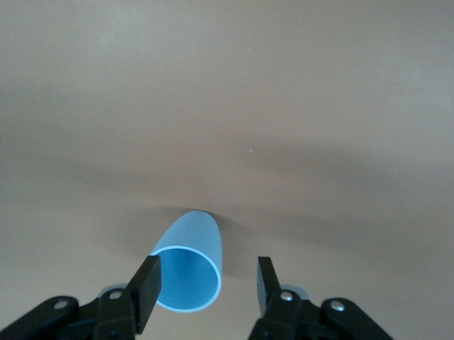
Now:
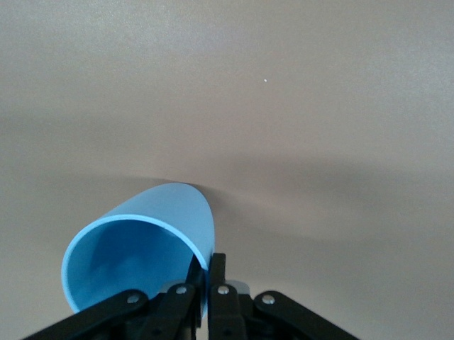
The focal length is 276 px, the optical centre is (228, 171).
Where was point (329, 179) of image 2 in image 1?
[293, 210]
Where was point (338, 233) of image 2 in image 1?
[298, 245]
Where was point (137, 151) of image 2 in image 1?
[167, 189]
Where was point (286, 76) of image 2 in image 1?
[266, 146]
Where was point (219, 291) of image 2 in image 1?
on the gripper
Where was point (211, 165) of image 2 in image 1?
[215, 199]
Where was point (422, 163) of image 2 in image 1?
[353, 202]
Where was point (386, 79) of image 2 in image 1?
[330, 150]
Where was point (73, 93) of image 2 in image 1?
[126, 151]
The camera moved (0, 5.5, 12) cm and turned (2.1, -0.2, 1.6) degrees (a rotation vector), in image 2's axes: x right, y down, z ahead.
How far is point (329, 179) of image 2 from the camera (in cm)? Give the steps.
In image 1: (293, 210)
Lens distortion: small
With the camera's turn undone = (293, 210) rotated by (-2.1, 0.2, -1.6) degrees = (296, 219)
Parallax in y = 219 - 179 = 40 px
Pixels from centre = 219 - 171 = 48 px
Depth = (focal length * move down - pixels from centre * move ahead) / parallax = (276 * 5.5 - 48 * 12) / 40 = (1518 - 576) / 40 = 942 / 40 = 23.6 cm
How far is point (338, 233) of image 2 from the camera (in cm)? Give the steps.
In image 1: (298, 245)
Lens distortion: small
With the camera's turn undone = (298, 245) rotated by (-2.1, 0.2, -1.6) degrees = (302, 254)
Parallax in x = 302 - 338 = -36 px
Pixels from centre = 302 - 228 = 74 px
Depth = (focal length * move right - pixels from centre * move ahead) / parallax = (276 * 0 - 74 * 12) / (-36) = (0 - 888) / (-36) = -888 / (-36) = 24.7 cm
